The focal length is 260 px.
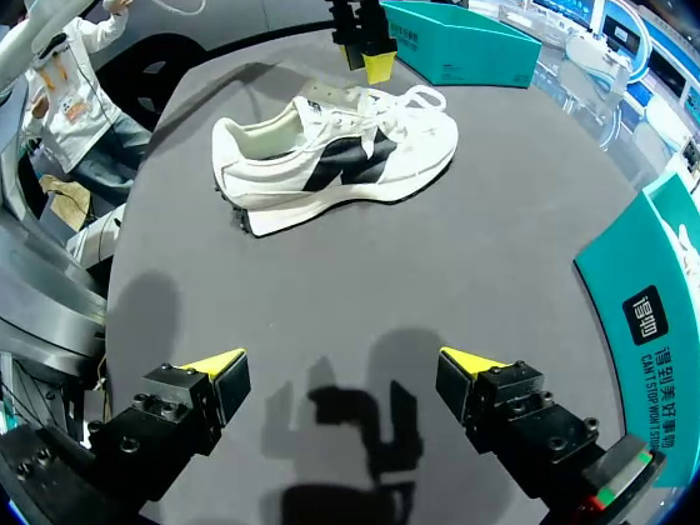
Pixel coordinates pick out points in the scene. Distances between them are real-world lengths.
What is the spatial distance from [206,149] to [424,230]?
1.217ft

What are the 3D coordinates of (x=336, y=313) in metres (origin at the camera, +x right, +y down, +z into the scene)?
(-0.012, 0.046, 0.240)

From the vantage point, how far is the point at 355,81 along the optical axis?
17.37 inches

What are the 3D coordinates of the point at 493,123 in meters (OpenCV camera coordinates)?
(0.250, -0.240, 0.365)

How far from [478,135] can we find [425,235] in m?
0.223

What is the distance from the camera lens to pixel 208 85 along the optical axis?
524 millimetres

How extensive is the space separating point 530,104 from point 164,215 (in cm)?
73.5

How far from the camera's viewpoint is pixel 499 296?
0.772 feet

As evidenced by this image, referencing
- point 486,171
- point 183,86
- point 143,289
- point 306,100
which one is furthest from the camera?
point 183,86

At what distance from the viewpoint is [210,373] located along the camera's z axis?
0.254ft

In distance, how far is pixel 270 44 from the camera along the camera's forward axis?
656 mm

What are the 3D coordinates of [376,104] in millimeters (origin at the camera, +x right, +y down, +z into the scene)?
(26, -149, 217)

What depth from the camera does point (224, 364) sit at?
87 mm

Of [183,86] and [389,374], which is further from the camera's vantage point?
[183,86]

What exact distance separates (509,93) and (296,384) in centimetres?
66.7

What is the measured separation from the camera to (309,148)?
0.704ft

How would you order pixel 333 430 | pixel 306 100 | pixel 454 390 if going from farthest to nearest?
pixel 306 100
pixel 333 430
pixel 454 390

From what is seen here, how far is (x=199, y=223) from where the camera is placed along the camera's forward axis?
300 mm

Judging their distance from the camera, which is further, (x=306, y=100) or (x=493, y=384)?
(x=306, y=100)

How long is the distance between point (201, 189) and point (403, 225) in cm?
28.2

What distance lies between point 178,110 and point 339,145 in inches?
21.90

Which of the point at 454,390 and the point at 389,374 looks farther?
the point at 389,374

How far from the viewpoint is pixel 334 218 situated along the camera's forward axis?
288mm
